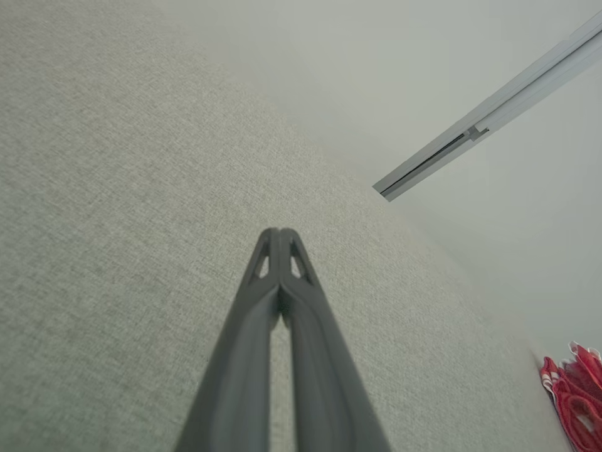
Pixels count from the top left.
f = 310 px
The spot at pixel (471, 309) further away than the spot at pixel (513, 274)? Nope
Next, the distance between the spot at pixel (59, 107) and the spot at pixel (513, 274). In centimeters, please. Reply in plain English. About 99.9 centimetres, straight-line.
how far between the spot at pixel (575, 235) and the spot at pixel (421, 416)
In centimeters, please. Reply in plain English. Close to 77.0 centimetres.
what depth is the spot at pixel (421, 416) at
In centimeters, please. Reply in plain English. The depth is 22.8 centimetres.
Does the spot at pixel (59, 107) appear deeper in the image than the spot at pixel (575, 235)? Nope
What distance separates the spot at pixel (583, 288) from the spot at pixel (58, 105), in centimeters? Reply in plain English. That's roughly 113.0 centimetres.
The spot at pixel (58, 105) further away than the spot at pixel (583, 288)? Nope
